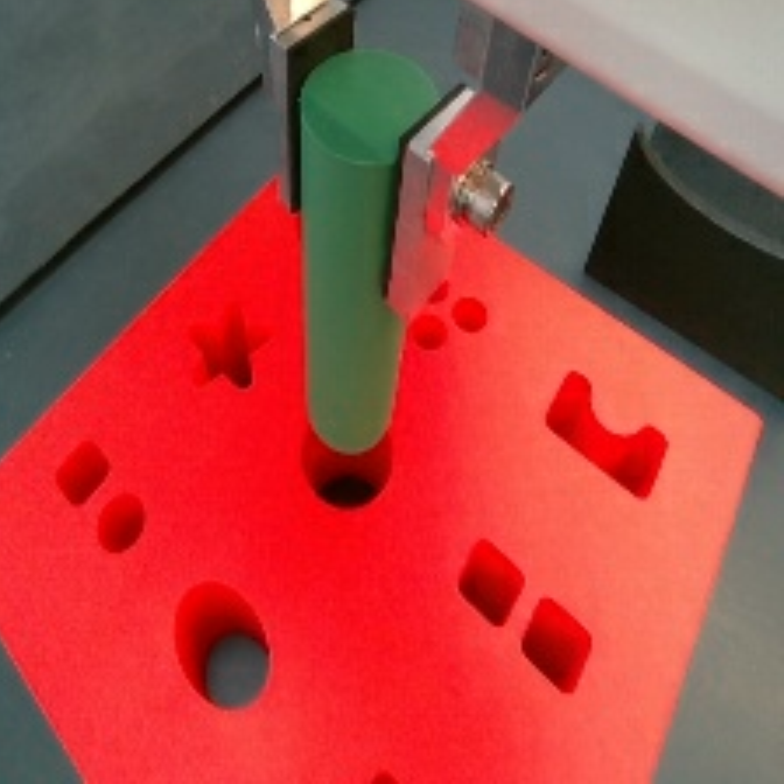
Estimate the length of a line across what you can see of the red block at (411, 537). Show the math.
True size ≈ 25.8 cm
Edges: (15, 446), (704, 605)
Size in the image = √((704 - 15)² + (605 - 446)²) = 707 px
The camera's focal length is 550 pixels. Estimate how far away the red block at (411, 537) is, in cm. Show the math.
Depth = focal length × true size / size in the image = 550 × 25.8 / 707 = 20.1 cm
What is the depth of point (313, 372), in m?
0.176
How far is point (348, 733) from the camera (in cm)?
17.0
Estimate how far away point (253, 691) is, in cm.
22.0
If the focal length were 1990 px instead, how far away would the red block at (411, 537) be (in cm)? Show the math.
Depth = focal length × true size / size in the image = 1990 × 25.8 / 707 = 72.6 cm
